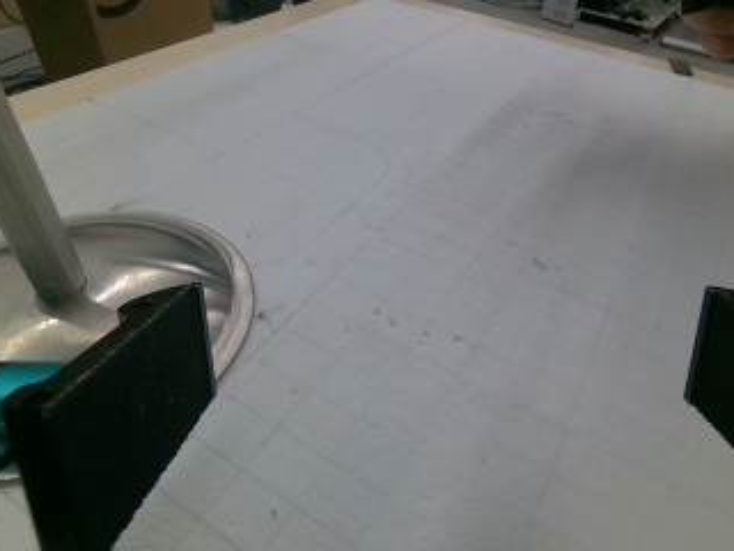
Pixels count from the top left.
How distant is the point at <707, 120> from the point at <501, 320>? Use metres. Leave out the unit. 0.369
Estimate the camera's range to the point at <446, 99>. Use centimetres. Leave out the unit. 43.6
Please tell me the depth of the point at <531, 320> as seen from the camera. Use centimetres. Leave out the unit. 23.8
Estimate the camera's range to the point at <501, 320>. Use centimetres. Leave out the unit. 23.7
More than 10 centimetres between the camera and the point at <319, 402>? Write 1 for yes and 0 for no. 1
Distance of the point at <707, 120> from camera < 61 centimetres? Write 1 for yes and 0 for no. 1
